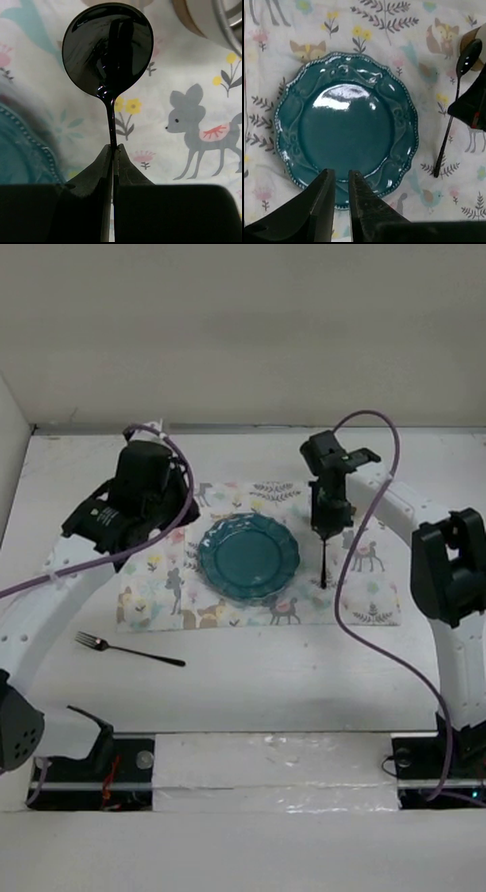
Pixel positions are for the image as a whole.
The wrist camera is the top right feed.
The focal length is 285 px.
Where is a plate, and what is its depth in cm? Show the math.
Pixel: (345, 122)
Endpoints: (284, 90), (409, 168)
Span in the image = √((409 − 284)² + (168 − 90)²) = 147 px
True span ≈ 20.0 cm
Distance from the camera = focal length × true span ÷ span in the image = 285 × 20.0 ÷ 147 = 38.8 cm
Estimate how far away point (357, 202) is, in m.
0.096
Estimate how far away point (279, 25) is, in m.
0.353
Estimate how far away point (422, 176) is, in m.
0.436
